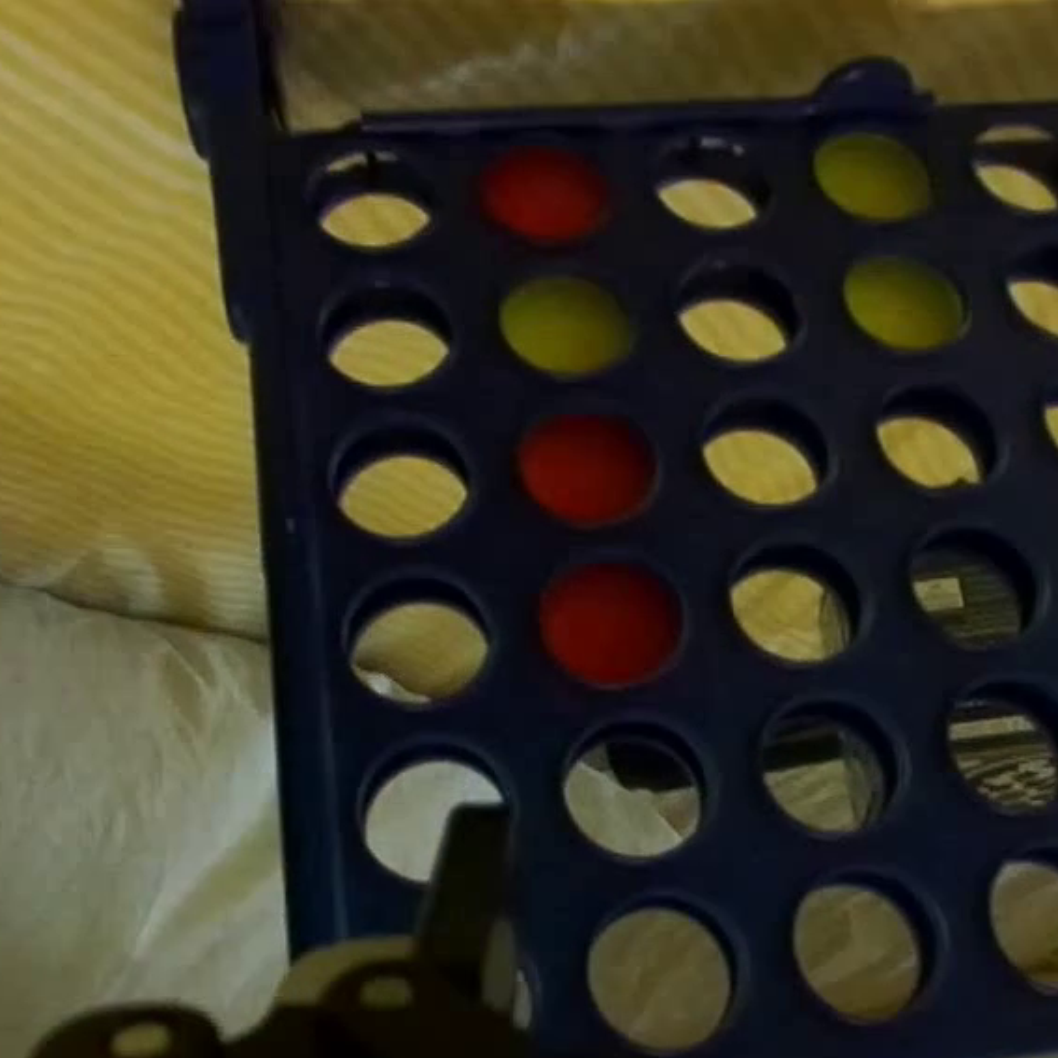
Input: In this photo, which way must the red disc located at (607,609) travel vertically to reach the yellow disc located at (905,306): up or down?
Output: up
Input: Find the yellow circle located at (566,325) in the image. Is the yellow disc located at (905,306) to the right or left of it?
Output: right
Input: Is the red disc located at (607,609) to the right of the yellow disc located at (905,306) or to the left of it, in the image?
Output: left
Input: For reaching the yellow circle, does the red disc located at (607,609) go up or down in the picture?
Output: up
